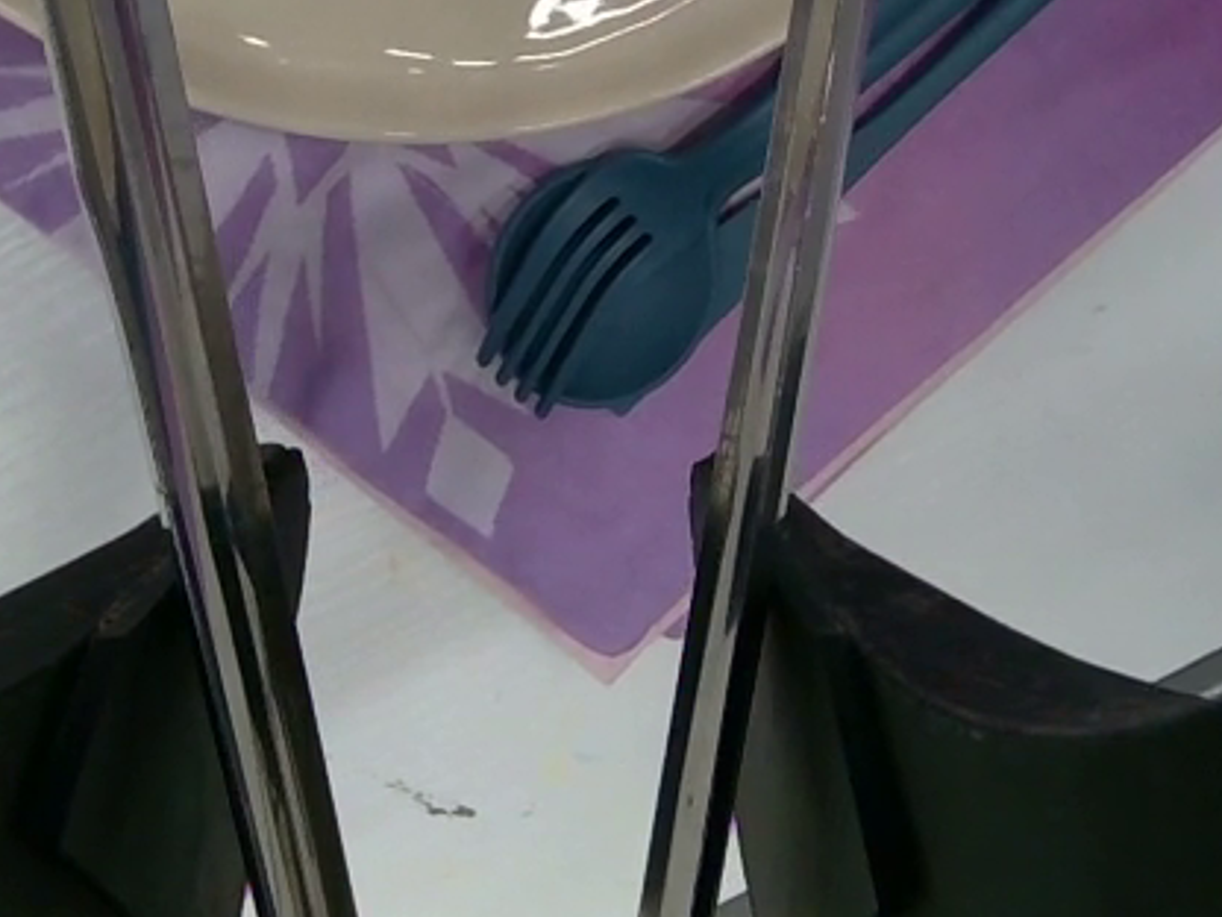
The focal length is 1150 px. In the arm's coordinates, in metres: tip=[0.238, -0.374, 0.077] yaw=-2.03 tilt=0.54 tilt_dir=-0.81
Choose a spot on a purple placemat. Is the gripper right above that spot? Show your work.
Purple placemat: at (351, 242)
Going straight down, the gripper lands at: (449, 312)
Gap right in the picture ~ -0.016 m
Gap up in the picture ~ 0.013 m
Picture right, in the arm's axes = (cos(yaw), sin(yaw)) = (cos(-2.03), sin(-2.03)) = (-0.443, -0.896)
Picture up, in the arm's axes = (-sin(yaw), cos(yaw)) = (0.896, -0.443)
Move = gap right * picture right + gap up * picture up = -0.016 * (-0.443, -0.896) + 0.013 * (0.896, -0.443) = (0.019, 0.009) m
New position = tip + move = (0.238, -0.374) + (0.019, 0.009) = (0.257, -0.365) m
Distance to move = sqrt(0.019**2 + 0.009**2) = 0.021 m
Lined up (within 0.02 m)? 0.021 >= 0.02, so no
